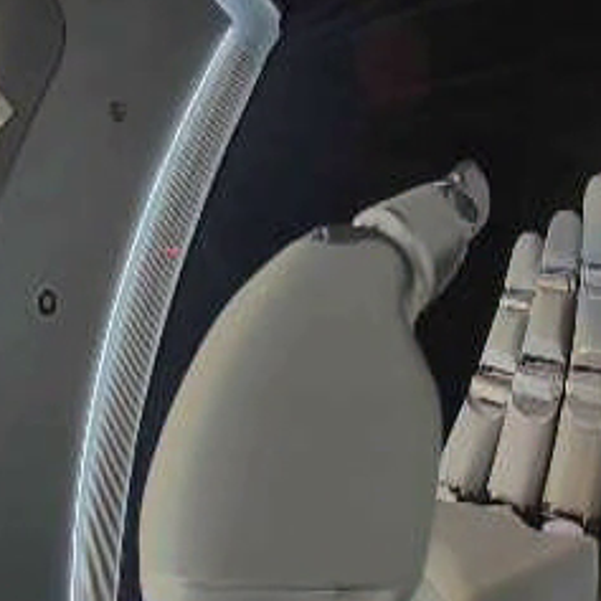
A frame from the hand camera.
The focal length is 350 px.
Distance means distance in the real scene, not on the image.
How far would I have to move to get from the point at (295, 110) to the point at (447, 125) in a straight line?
58.8 cm
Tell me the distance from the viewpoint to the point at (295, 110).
111.4 cm
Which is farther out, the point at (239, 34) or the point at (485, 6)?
the point at (239, 34)
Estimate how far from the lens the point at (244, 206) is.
116.6 cm
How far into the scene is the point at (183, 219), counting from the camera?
140.1 cm
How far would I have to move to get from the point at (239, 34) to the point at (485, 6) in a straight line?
115.5 cm
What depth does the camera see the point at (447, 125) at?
68.2 cm
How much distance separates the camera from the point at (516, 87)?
58.1 cm
